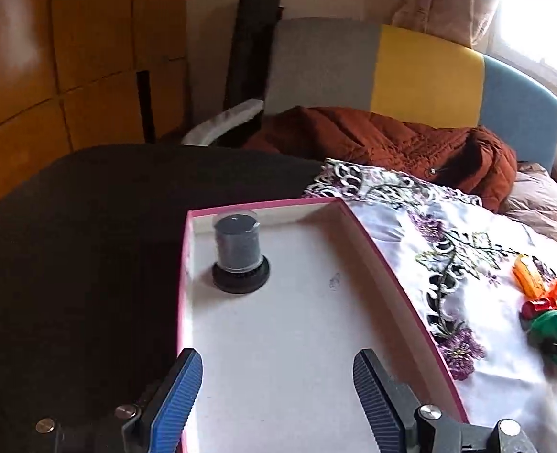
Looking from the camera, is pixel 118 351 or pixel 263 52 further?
pixel 263 52

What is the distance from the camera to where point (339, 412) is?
0.176 meters

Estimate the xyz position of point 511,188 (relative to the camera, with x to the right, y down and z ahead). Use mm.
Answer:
(624, -134, 608)

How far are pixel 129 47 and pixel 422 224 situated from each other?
1.151m

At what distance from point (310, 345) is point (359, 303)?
0.067m

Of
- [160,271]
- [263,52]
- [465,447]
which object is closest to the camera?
[465,447]

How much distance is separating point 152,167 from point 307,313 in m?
0.422

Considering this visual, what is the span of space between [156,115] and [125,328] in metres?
1.165

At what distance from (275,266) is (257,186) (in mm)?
181

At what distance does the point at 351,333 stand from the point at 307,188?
256 millimetres

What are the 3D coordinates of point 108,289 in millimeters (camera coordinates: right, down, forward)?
(-183, 61, 273)

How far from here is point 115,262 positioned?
307 mm

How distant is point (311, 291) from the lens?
273 mm

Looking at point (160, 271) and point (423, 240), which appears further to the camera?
point (423, 240)

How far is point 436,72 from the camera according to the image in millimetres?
790

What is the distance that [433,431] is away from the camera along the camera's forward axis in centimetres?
5.6

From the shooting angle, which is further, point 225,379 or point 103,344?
point 103,344

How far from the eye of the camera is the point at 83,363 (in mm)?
200

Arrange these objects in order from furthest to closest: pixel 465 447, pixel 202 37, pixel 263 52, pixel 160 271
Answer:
pixel 202 37
pixel 263 52
pixel 160 271
pixel 465 447

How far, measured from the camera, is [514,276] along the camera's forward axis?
312 millimetres

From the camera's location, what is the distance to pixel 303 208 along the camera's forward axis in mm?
358

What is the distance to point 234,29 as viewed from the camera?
1021mm

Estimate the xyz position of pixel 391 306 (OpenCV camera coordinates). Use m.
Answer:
(0.105, 0.072, 0.251)
